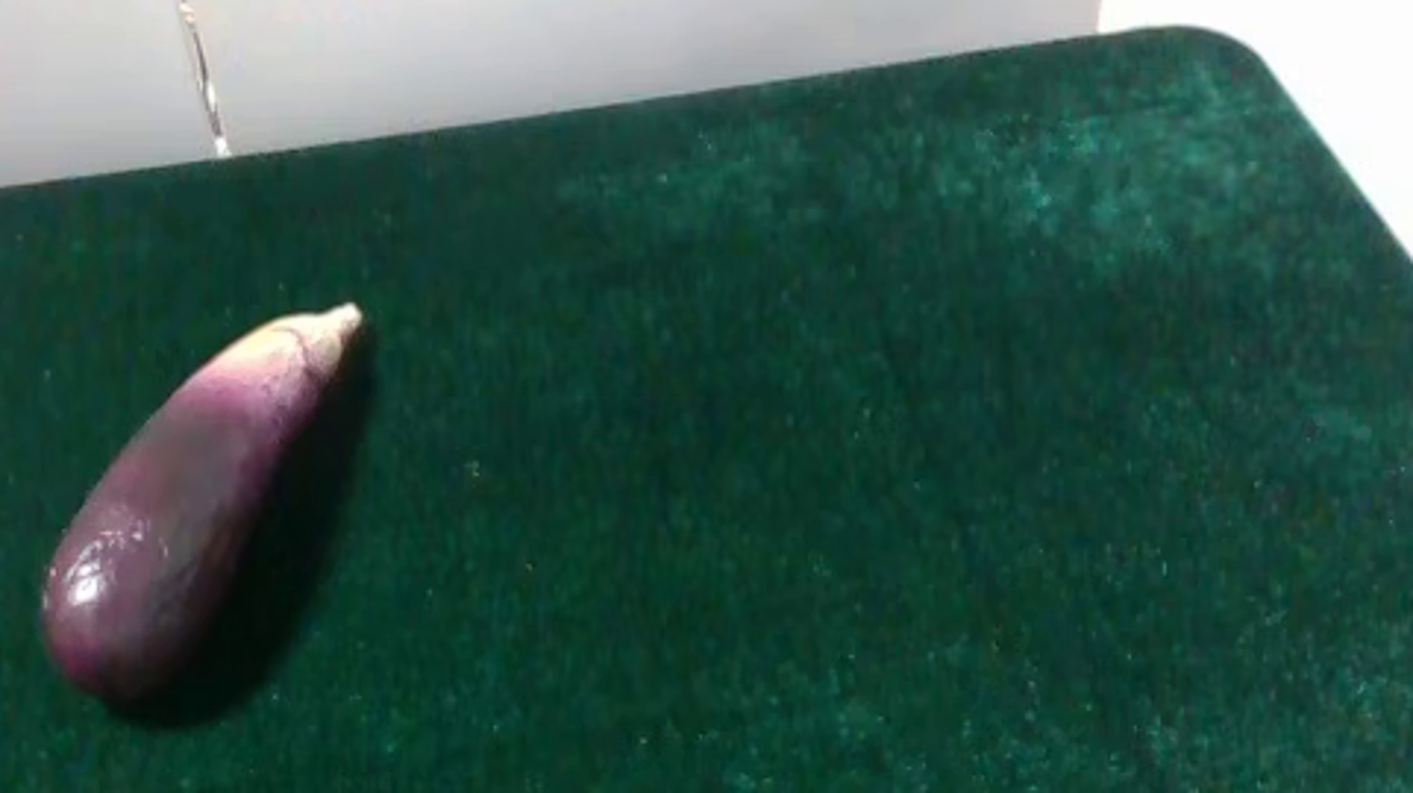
[request] Looking at this photo's reflection in a mirror, which side of the picture is the eggplant on, left or right?
[reply] Right
[request] With pixel columns counted from the left edge, is the centre column minus the eggplant's column positive or negative?
[reply] Positive
